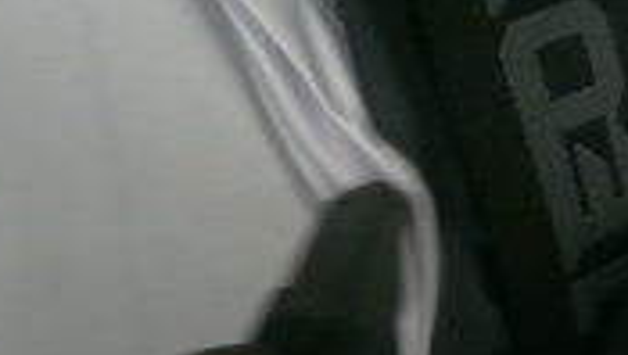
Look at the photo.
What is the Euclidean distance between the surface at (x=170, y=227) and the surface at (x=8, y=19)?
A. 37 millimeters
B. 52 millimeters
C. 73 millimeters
A
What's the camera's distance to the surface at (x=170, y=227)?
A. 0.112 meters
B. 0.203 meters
A
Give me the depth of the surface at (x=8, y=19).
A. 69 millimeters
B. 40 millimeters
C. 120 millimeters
C
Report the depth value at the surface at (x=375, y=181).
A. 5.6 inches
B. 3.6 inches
B
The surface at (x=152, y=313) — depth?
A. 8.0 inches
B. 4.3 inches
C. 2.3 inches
B
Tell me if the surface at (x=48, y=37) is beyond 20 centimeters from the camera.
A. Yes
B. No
B
